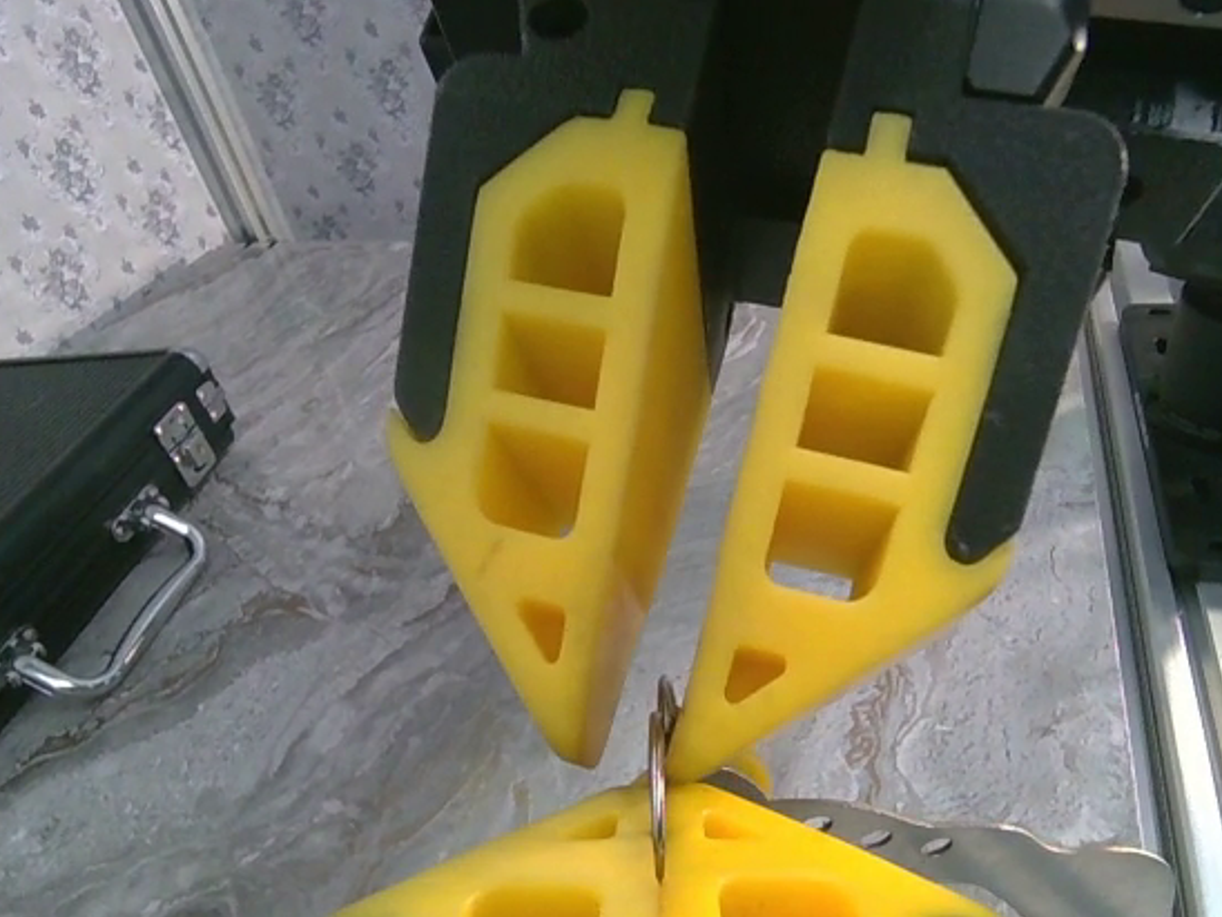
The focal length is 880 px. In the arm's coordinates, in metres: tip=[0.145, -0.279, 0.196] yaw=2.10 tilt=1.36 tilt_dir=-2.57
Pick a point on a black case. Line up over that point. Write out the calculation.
Black case: pixel (39, 449)
Where the gripper would land: below the image
Offset right in the image: about -0.316 m
Offset up in the image: about 0.290 m
Image right, in the arm's axes = (cos(yaw), sin(yaw)) = (cos(2.10), sin(2.10)) = (-0.505, 0.863)
Image up, in the arm's axes = (-sin(yaw), cos(yaw)) = (-0.863, -0.505)
Move = offset right * image right + offset up * image up = -0.316 * (-0.505, 0.863) + 0.290 * (-0.863, -0.505) = (-0.091, -0.419) m
Goal = tip + move = (0.145, -0.279) + (-0.091, -0.419) = (0.054, -0.698) m
Distance to move = sqrt((-0.091)^2 + (-0.419)^2) = 0.429 m
Lined up before moving (within 0.02 m)? 0.429 >= 0.02, so no
